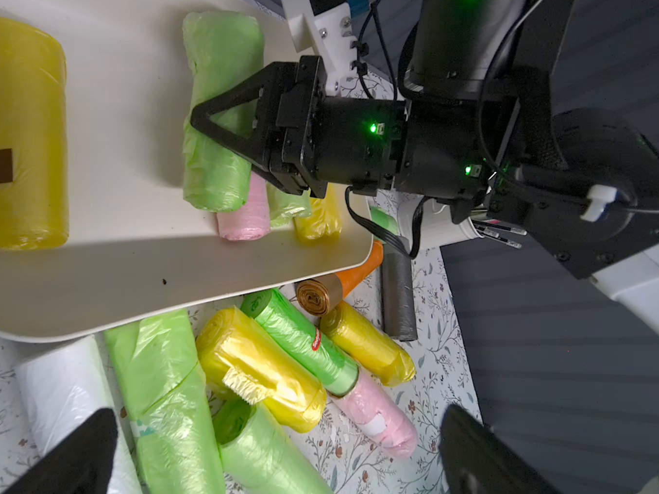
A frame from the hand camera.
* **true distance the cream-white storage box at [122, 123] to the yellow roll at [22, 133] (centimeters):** 10
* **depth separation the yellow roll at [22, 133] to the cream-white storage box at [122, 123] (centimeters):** 9
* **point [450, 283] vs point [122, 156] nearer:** point [122, 156]
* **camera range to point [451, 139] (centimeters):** 20
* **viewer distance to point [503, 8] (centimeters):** 16
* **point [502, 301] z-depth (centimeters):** 72
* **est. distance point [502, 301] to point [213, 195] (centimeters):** 66
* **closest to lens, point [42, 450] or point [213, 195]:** point [42, 450]
